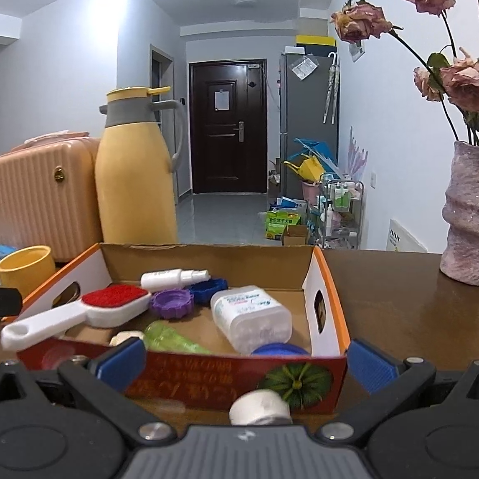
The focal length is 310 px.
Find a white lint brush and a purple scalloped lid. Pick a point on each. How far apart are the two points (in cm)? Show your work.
White lint brush: pixel (88, 312), depth ≈ 27.8 cm
Purple scalloped lid: pixel (171, 302), depth ≈ 37.7 cm
Gap across the image ≈ 6.3 cm
Depth gap = 37.7 − 27.8 = 9.9 cm
Total distance = √(gap across the image² + depth gap²) = √(6.3² + 9.9²) = 11.7 cm
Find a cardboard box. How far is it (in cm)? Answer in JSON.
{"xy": [180, 377], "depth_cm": 23.0}
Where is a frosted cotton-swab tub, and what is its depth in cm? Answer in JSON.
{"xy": [251, 318], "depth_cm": 28.8}
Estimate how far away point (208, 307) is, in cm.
40.3
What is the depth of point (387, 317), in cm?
37.4
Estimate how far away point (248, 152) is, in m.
4.340
